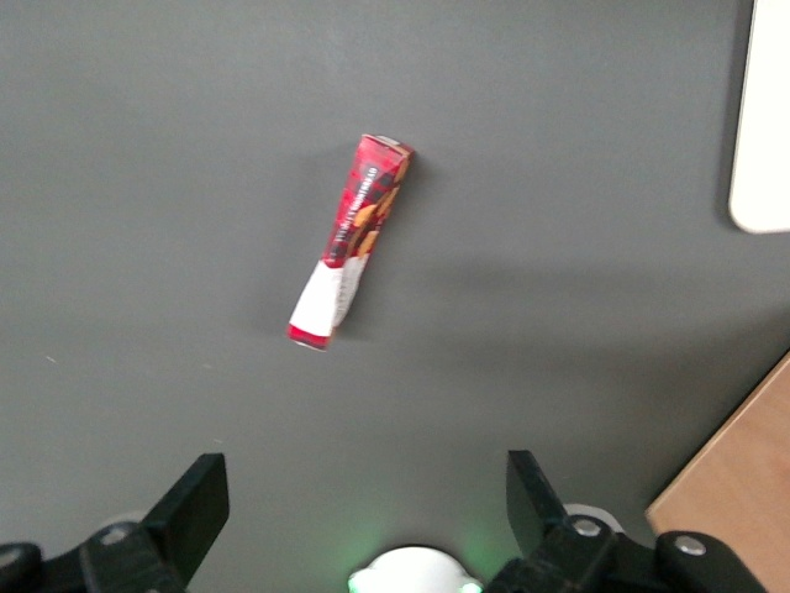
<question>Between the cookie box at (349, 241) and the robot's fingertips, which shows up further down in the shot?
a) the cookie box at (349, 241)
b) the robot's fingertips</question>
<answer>b)</answer>
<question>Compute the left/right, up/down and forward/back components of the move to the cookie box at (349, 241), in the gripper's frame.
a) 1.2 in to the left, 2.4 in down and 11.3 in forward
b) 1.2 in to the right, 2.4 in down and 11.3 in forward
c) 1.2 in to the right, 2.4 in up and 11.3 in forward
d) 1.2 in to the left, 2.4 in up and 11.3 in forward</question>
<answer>d)</answer>
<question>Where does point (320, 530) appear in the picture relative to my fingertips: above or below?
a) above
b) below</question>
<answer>b)</answer>
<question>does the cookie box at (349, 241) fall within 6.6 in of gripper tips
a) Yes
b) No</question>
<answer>b)</answer>
